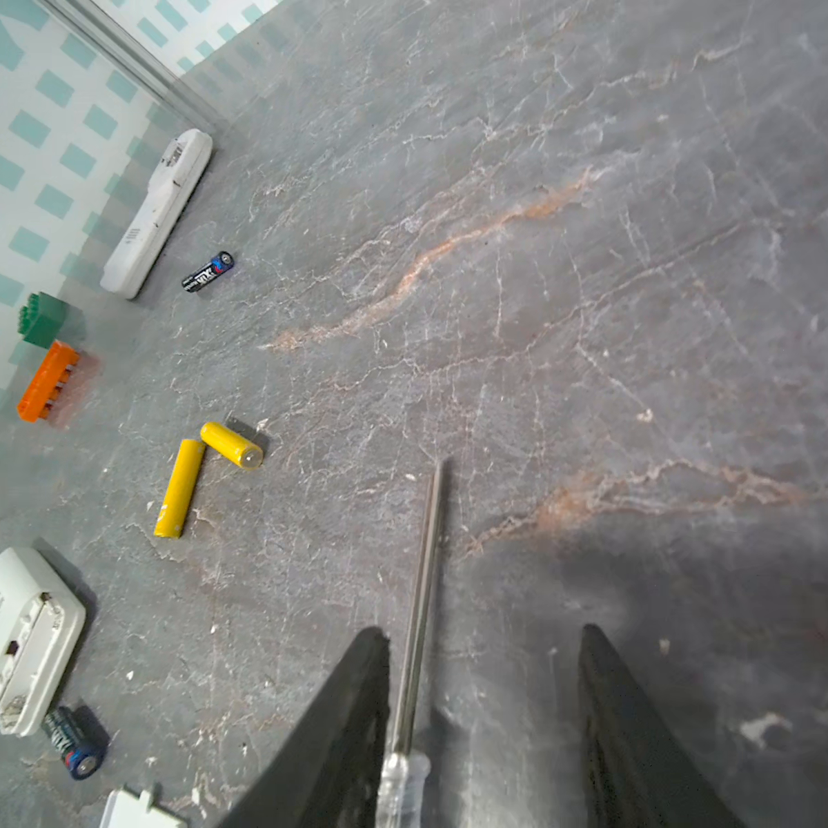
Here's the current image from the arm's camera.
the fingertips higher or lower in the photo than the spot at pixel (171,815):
higher
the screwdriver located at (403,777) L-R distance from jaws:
1.8cm to the left
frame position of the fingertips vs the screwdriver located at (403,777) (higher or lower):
higher
